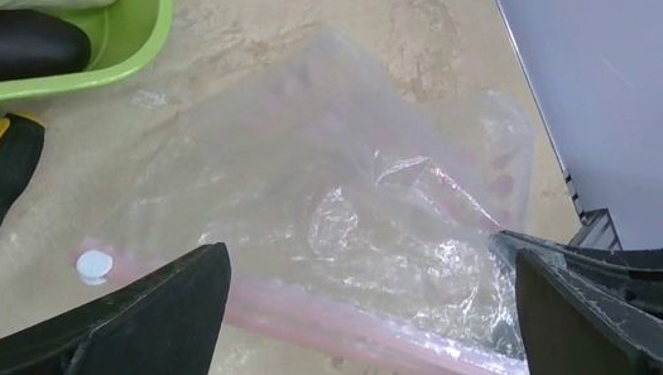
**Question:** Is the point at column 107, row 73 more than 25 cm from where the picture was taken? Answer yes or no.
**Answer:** yes

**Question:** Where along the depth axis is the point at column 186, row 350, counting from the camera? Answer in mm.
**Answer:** 122

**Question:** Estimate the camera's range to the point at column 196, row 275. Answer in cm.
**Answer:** 12.7

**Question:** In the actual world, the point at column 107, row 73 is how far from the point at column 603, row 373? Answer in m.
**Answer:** 0.295

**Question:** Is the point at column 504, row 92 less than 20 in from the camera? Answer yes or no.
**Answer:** no

